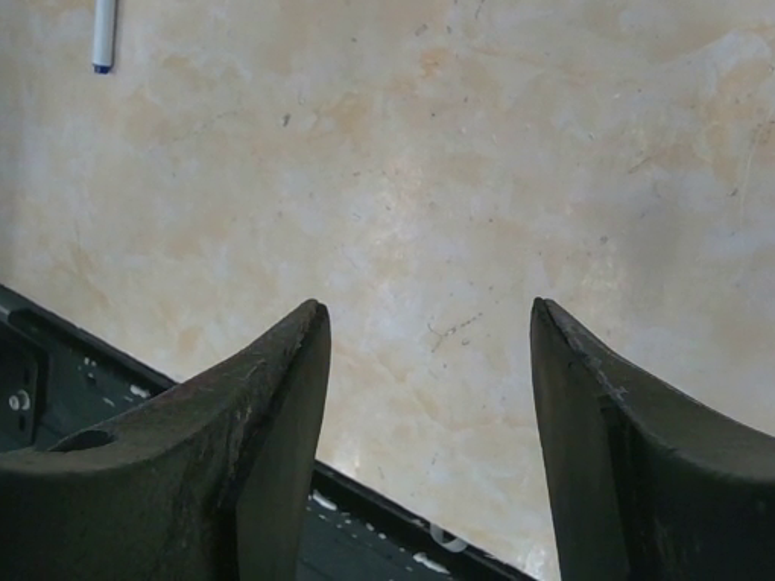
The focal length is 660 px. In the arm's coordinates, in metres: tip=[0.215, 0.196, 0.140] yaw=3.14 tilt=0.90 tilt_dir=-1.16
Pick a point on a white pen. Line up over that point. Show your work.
White pen: pixel (104, 37)
Where the gripper would land: (579, 251)
Error right in the picture ≈ -0.267 m
Error up in the picture ≈ 0.107 m
Picture right, in the arm's axes = (cos(yaw), sin(yaw)) = (cos(3.14), sin(3.14)) = (-1.000, 0.002)
Picture up, in the arm's axes = (-sin(yaw), cos(yaw)) = (-0.002, -1.000)
Move = error right * picture right + error up * picture up = -0.267 * (-1.000, 0.002) + 0.107 * (-0.002, -1.000) = (0.267, -0.108) m
Target = tip + move = (0.215, 0.196) + (0.267, -0.108) = (0.482, 0.088) m
Distance to move = sqrt(0.267^2 + (-0.108)^2) = 0.288 m
Already lined up (within 0.02 m)? 0.288 >= 0.02, so no
